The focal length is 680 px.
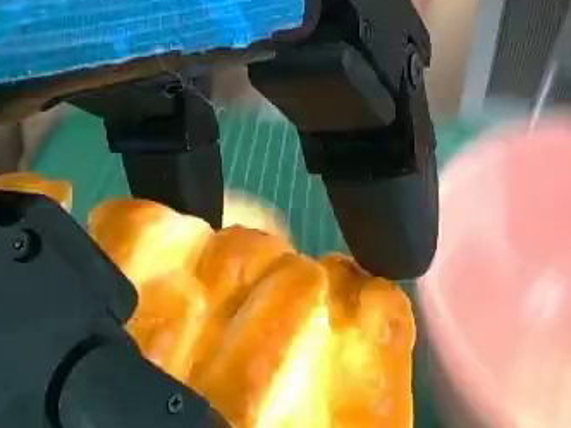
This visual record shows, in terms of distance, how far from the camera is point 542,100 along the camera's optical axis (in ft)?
3.802

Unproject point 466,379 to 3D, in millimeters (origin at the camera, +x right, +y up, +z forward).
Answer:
(51, -46, 191)

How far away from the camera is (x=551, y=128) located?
0.280 meters

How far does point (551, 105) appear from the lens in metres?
1.441

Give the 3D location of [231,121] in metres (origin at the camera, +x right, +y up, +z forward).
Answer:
(-0.037, 0.064, 0.459)

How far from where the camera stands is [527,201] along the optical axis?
11.41 inches

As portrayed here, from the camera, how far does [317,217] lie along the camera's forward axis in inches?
14.97

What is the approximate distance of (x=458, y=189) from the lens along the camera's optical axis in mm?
248

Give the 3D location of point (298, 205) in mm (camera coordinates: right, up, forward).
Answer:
(8, 5, 388)

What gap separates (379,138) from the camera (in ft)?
0.426

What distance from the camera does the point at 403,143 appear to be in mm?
128

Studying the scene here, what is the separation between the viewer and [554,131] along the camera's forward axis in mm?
280
